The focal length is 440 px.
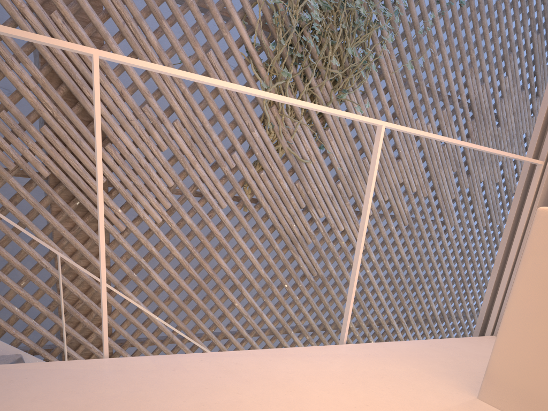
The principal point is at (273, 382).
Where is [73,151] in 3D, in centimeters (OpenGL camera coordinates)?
(-83, 96, -182)

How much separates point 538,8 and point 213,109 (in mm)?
2621

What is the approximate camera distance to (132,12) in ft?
5.76

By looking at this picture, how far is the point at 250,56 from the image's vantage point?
6.87 feet

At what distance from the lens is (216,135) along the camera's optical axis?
212 cm

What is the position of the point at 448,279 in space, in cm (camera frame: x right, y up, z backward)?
(142, 84, -357)

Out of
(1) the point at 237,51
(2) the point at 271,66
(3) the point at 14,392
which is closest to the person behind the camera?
(3) the point at 14,392

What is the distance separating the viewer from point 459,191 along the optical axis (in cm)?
335

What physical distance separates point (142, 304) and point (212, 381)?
1596 mm

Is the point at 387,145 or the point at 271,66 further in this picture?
the point at 387,145

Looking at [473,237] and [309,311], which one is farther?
[473,237]

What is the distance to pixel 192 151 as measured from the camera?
82.1 inches

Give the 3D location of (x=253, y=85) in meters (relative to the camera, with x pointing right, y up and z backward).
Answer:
(-0.10, 1.43, -2.12)

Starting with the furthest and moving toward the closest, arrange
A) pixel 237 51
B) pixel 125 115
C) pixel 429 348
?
1. pixel 237 51
2. pixel 125 115
3. pixel 429 348

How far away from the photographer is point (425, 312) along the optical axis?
3.58 meters

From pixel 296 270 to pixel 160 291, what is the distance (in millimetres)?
888

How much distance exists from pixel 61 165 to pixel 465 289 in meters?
3.20

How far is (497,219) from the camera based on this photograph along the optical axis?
12.0 feet

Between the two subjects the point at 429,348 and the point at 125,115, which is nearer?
the point at 429,348

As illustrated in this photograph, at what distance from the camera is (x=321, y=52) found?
2.24m

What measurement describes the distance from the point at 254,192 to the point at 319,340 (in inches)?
44.4

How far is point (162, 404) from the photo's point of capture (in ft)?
2.23

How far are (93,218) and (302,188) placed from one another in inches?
45.2
